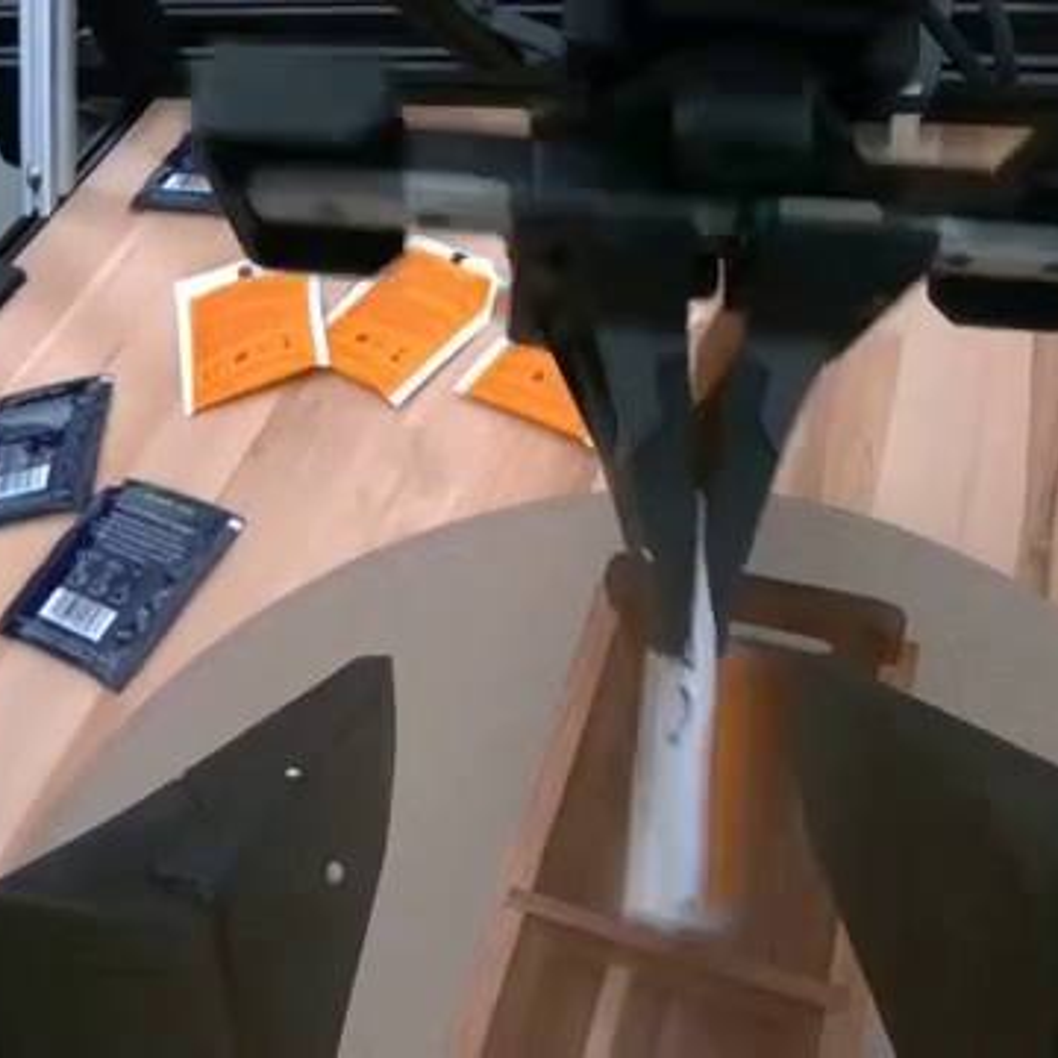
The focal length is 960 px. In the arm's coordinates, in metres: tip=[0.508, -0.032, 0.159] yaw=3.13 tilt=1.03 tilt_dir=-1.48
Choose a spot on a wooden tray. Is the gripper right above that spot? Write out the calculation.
Wooden tray: at (595, 985)
Going straight down, the gripper lands at: (633, 855)
Offset right in the picture ~ -0.016 m
Offset up in the picture ~ 0.002 m
Picture right, in the arm's axes = (cos(yaw), sin(yaw)) = (cos(3.13), sin(3.13)) = (-1.000, 0.012)
Picture up, in the arm's axes = (-sin(yaw), cos(yaw)) = (-0.012, -1.000)
Move = offset right * picture right + offset up * picture up = -0.016 * (-1.000, 0.012) + 0.002 * (-0.012, -1.000) = (0.016, -0.002) m
New position = tip + move = (0.508, -0.032) + (0.016, -0.002) = (0.524, -0.034) m
Distance to move = sqrt(0.016**2 + (-0.002)**2) = 0.016 m
Lined up (within 0.02 m)? 0.016 < 0.02, so yes
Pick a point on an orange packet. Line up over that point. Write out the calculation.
Orange packet: at (248, 310)
Going straight down, the gripper lands at: (633, 855)
Offset right in the picture ~ -0.154 m
Offset up in the picture ~ 0.282 m
Picture right, in the arm's axes = (cos(yaw), sin(yaw)) = (cos(3.13), sin(3.13)) = (-1.000, 0.012)
Picture up, in the arm's axes = (-sin(yaw), cos(yaw)) = (-0.012, -1.000)
Move = offset right * picture right + offset up * picture up = -0.154 * (-1.000, 0.012) + 0.282 * (-0.012, -1.000) = (0.151, -0.284) m
New position = tip + move = (0.508, -0.032) + (0.151, -0.284) = (0.659, -0.316) m
Distance to move = sqrt(0.151**2 + (-0.284)**2) = 0.322 m
Lined up before moving (within 0.02 m)? 0.322 >= 0.02, so no
